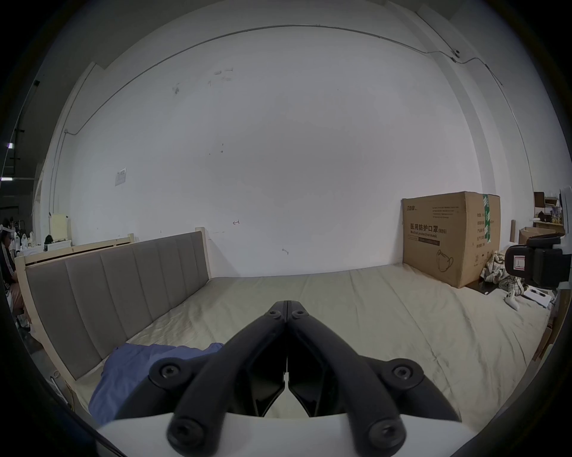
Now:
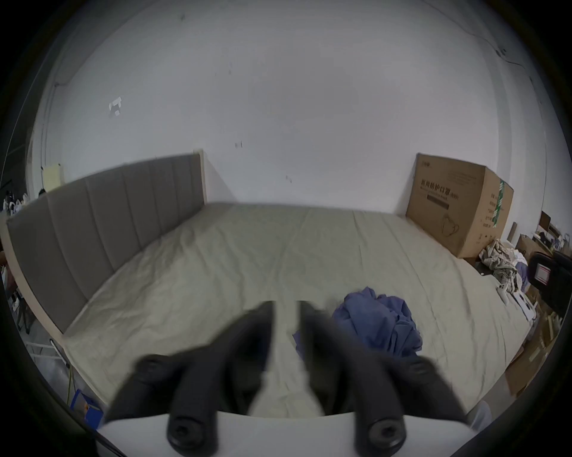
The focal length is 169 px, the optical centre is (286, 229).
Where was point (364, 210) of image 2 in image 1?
[360, 268]
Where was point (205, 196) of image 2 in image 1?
[209, 272]
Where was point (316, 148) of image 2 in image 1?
[307, 218]
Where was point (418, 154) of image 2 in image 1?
[403, 200]
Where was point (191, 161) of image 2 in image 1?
[193, 238]
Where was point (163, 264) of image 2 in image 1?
[174, 336]
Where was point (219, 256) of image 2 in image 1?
[225, 330]
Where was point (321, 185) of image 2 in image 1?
[316, 252]
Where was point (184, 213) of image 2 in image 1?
[190, 288]
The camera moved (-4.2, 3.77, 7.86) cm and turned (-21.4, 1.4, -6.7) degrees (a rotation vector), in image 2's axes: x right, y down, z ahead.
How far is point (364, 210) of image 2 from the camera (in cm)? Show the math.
In image 1: (360, 268)
Lens distortion: too large to triangulate
Estimated depth ≈ 108.6 cm
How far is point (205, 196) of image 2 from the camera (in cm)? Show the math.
In image 1: (209, 272)
Lens distortion: too large to triangulate
Estimated depth ≈ 109.1 cm
